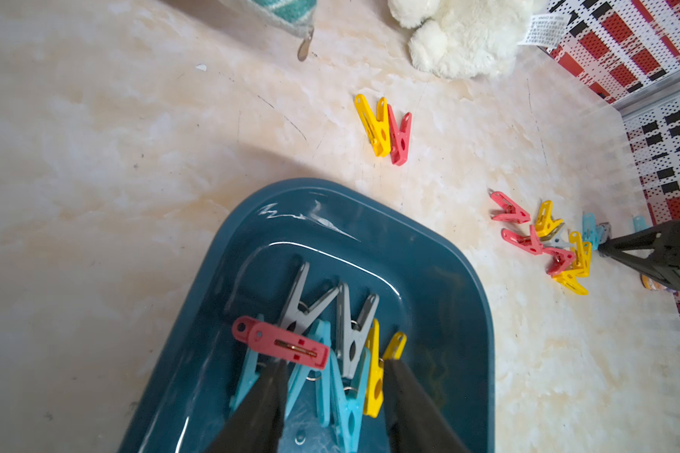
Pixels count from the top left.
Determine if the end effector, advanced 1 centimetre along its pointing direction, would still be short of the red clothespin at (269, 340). yep
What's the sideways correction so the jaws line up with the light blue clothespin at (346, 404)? right: 0.8 centimetres
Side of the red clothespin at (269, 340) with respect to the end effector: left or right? left
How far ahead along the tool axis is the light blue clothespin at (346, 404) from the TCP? 3.3 centimetres
